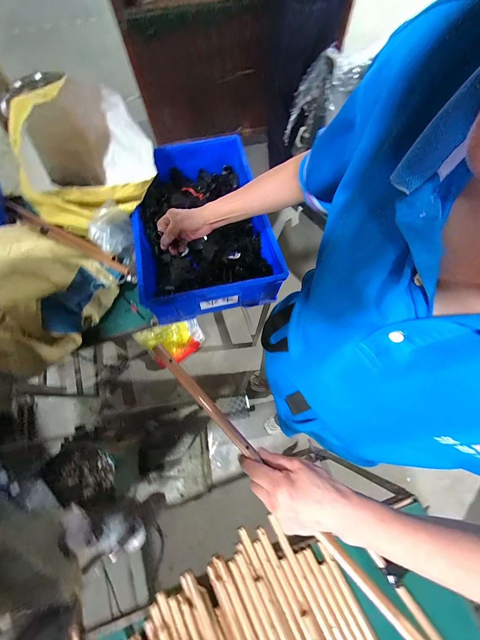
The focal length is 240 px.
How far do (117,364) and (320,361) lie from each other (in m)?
1.291

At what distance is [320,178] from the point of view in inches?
12.71

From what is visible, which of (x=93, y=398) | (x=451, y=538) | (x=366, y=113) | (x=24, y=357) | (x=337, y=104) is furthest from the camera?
(x=93, y=398)

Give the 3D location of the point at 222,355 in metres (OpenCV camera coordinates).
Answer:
(-0.094, 0.194, 1.332)

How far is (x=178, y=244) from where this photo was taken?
1.794 ft

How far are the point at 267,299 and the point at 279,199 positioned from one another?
0.886 ft

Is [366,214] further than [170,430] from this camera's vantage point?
No

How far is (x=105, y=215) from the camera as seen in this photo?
0.560 m

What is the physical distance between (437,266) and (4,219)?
41.29 inches

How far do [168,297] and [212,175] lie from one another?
46.8 centimetres

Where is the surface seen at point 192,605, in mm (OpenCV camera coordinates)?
(-86, 521, 442)

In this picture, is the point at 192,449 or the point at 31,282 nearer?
the point at 31,282

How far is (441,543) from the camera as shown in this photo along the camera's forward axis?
0.812ft

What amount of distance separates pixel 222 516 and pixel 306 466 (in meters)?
1.191

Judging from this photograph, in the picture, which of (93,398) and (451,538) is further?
(93,398)

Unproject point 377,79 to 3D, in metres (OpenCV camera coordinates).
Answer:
(0.114, -0.198, 0.200)

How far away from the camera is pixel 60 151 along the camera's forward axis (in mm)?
676

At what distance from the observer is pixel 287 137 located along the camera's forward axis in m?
1.160

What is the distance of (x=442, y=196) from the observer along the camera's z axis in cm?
15.8

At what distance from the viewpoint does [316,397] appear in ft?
1.007

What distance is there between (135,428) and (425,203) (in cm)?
118.5

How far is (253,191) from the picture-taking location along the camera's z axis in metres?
0.466

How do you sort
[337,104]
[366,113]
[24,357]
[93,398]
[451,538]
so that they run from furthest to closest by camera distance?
[93,398] → [337,104] → [24,357] → [451,538] → [366,113]
